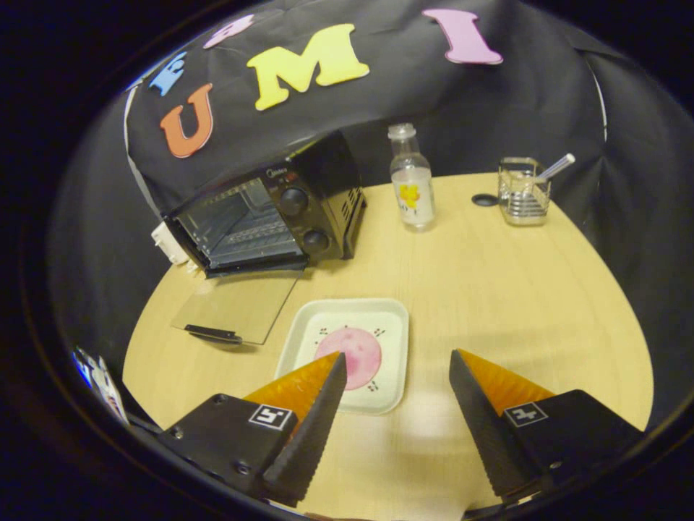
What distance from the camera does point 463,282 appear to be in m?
0.27

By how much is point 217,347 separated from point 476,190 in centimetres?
62.2

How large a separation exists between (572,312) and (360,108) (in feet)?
2.18

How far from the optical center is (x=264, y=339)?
1.017 ft

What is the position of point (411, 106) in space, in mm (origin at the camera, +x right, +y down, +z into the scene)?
(139, -452, 456)

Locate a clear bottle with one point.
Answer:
(411, 177)

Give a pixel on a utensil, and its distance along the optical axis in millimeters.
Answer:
(523, 191), 270 millimeters

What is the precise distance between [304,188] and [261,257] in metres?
0.19

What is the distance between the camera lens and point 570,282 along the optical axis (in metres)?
0.20

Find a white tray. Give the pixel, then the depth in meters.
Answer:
(350, 352), 0.247 meters

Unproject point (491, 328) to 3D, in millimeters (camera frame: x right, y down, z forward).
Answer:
(153, 86, 206)

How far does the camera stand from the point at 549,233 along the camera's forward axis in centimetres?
26.9

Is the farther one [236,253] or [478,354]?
[236,253]

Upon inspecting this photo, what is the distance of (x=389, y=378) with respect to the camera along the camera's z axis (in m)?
0.21

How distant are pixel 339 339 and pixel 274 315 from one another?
129 millimetres

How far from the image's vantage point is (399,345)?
0.770 ft

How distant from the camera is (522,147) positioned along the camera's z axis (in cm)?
43.4

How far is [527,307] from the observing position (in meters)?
0.20

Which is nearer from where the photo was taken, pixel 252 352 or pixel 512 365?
pixel 512 365

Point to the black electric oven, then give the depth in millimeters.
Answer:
(268, 210), 556 millimeters

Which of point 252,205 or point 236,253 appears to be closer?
point 236,253
